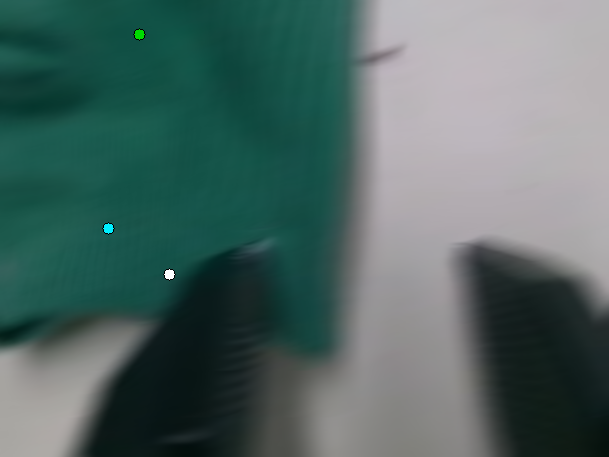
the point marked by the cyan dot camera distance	10.3 cm.
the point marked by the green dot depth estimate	11.0 cm.
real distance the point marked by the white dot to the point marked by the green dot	4.7 cm.
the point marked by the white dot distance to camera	10.2 cm.
